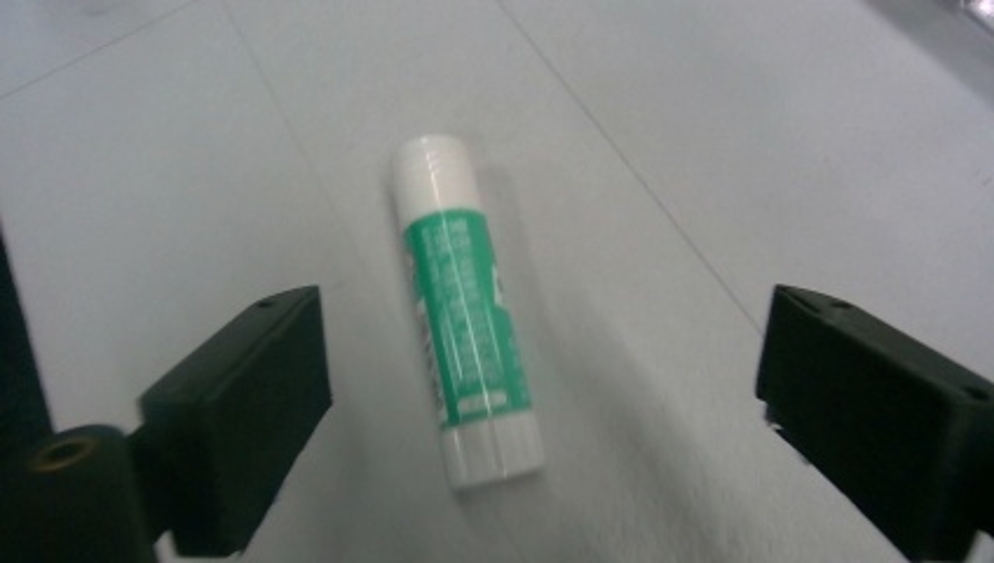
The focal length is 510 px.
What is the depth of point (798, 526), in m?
0.132
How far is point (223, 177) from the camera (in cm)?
17.9
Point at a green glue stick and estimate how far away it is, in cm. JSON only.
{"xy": [491, 442], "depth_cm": 14.2}
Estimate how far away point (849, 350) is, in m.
0.073
